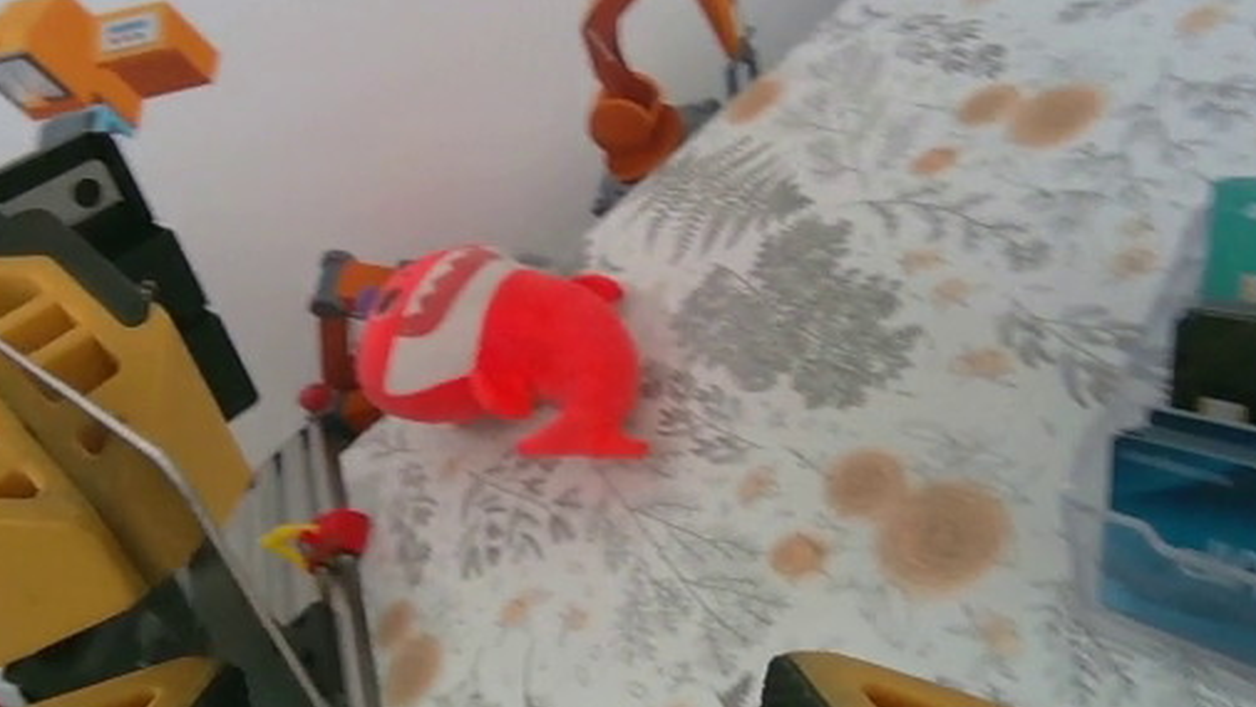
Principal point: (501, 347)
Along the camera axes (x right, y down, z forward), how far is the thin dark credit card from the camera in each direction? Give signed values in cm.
(-5.0, 1.7, 12.8)
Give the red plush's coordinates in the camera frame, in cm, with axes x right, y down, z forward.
(-0.1, 0.2, 52.5)
